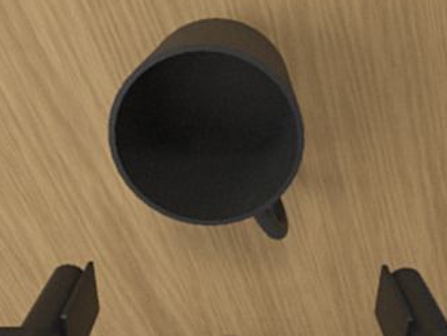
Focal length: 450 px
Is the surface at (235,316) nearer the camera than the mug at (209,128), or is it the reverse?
The mug at (209,128), I think.
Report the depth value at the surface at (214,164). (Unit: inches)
About 11.2 in from the camera.
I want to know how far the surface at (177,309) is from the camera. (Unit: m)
Maybe 0.360 m.
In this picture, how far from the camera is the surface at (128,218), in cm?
32.5 cm, roughly.
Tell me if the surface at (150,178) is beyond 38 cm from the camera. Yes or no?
No.
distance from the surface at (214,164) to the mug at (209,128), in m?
About 0.024 m, straight-line.
